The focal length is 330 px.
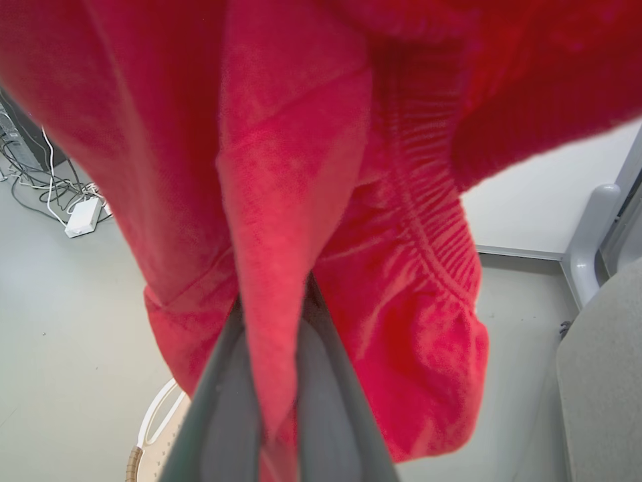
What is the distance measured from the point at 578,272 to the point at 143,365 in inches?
34.91

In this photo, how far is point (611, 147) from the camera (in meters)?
0.552

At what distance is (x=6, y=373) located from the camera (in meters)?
0.641

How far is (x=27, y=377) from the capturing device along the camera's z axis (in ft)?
2.072

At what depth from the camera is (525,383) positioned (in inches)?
23.10

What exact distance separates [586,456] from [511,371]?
0.255 m

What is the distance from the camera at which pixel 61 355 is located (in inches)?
26.57

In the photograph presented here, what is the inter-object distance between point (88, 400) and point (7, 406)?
0.186 meters

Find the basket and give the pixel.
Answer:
[160, 448]

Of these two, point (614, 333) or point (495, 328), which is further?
point (495, 328)

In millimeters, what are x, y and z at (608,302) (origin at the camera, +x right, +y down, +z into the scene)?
(328, 70, 400)

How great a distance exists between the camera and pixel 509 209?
667mm

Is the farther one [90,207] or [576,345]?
[90,207]

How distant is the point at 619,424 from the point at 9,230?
1686 millimetres

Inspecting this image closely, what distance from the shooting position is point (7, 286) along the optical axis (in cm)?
86.3

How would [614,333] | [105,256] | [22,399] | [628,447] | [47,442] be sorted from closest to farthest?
[628,447]
[614,333]
[47,442]
[22,399]
[105,256]

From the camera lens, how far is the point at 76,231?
1.031m

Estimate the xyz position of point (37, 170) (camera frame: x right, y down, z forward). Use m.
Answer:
(-1.419, -0.355, 1.454)
